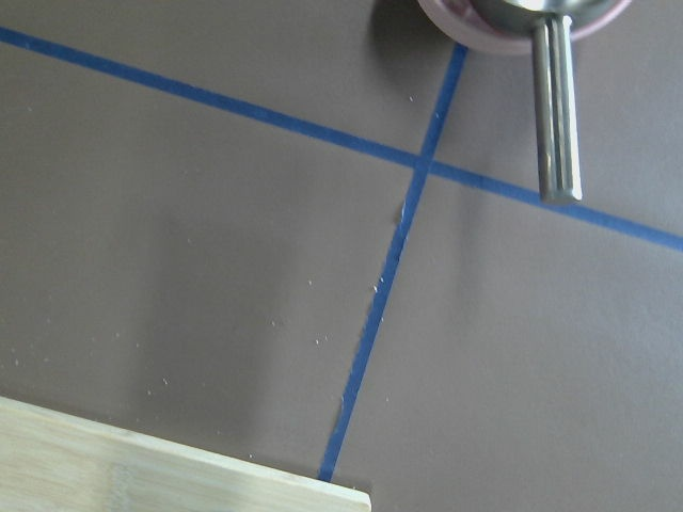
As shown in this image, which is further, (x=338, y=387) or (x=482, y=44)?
(x=338, y=387)

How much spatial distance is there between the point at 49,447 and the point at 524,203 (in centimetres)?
37.3

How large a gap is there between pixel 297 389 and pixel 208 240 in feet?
0.41

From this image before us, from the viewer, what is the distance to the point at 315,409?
1.169 feet

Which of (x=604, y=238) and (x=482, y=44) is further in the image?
(x=604, y=238)

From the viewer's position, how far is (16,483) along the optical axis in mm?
336

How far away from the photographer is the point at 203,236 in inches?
13.79

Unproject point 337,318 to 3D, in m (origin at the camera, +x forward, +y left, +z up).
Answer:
(0.355, 0.004, -0.046)

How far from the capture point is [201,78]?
34.6 cm

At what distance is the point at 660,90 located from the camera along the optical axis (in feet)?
1.17

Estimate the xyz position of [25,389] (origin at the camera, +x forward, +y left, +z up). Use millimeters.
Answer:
(350, 226, -97)

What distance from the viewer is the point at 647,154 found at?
14.04 inches

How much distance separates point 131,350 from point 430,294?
0.713 feet

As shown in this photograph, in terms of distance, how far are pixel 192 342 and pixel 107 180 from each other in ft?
0.42

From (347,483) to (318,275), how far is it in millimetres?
153

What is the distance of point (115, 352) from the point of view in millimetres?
351

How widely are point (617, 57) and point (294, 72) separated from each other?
232 millimetres

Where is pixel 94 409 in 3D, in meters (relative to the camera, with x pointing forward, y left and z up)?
(0.352, 0.177, -0.111)

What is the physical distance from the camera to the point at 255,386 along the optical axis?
355 millimetres

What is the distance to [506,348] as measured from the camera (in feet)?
1.18
